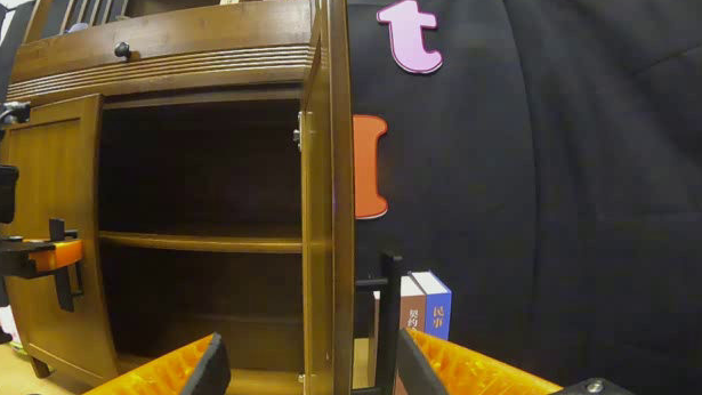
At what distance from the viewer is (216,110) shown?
0.54m

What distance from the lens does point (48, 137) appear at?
0.42 metres

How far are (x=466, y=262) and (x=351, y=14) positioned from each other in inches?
36.27

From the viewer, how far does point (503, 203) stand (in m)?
1.01

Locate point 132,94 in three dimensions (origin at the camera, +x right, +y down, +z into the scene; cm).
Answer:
(-32.5, -17.2, 45.8)

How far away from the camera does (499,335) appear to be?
1.01m

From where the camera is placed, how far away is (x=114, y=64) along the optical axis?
17.69 inches

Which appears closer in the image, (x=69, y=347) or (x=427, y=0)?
(x=69, y=347)

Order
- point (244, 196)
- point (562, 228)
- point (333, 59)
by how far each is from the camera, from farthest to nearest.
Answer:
point (562, 228) → point (244, 196) → point (333, 59)

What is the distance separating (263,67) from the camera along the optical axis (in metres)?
0.47

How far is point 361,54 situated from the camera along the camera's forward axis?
1016 millimetres

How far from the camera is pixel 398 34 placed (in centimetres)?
101.3

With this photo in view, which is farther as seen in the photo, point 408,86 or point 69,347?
point 408,86

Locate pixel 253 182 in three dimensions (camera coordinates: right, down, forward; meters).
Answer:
(-0.206, -0.036, 0.760)

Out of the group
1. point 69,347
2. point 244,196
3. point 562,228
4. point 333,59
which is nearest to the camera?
point 333,59

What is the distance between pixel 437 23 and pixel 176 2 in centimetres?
81.1

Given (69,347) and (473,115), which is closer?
(69,347)

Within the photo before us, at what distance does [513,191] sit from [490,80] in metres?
0.39

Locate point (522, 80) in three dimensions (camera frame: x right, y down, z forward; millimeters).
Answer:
(556, -402, 1019)

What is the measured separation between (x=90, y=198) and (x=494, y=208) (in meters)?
0.98

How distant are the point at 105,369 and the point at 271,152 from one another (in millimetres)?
584

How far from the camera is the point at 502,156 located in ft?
3.33

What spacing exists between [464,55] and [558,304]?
900 mm
